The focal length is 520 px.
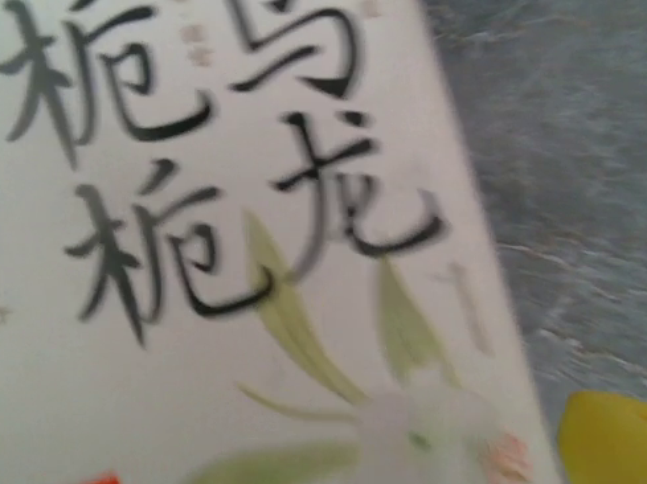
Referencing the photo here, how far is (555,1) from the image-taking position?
4.23 inches

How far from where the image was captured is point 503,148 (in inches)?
4.25

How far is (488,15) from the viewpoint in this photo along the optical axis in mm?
105

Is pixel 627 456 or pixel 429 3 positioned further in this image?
pixel 429 3

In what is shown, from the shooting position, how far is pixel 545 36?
10.8 centimetres

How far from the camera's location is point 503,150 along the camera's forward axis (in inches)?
4.25

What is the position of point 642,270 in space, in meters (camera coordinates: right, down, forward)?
(0.069, 0.006, 0.117)

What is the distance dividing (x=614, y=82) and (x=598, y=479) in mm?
78

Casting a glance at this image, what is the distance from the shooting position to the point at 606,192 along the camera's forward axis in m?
0.11

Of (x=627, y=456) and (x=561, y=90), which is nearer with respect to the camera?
(x=627, y=456)

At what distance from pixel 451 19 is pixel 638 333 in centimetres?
7.9

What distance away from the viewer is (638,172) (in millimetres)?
114

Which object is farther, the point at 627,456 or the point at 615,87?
the point at 615,87

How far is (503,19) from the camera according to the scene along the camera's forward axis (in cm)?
10.6

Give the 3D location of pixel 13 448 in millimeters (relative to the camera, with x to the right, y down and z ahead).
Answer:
(-44, 30, 73)

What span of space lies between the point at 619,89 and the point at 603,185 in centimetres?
2.1
